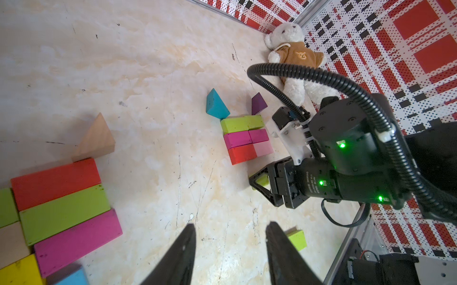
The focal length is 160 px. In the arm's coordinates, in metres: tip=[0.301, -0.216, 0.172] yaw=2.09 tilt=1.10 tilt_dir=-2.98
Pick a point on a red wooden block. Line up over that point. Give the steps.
Red wooden block: at (54, 183)
Spot straight below the gripper: (161, 235)
Offset right in the picture ≈ -0.116 m
Offset up in the picture ≈ 0.042 m
Picture right, in the arm's axes = (cos(yaw), sin(yaw)) = (cos(2.09), sin(2.09)) = (-0.496, 0.868)
Picture up, in the arm's axes = (-sin(yaw), cos(yaw)) = (-0.868, -0.496)
Move = offset right × picture right + offset up × picture up = -0.116 × (-0.496, 0.868) + 0.042 × (-0.868, -0.496) = (0.021, -0.122) m
Target = tip + move = (0.301, -0.216) + (0.021, -0.122) = (0.322, -0.338) m
Length of the move = √(0.021² + (-0.122)²) = 0.124 m
Already lined up (within 0.02 m)? 0.124 ≥ 0.02, so no
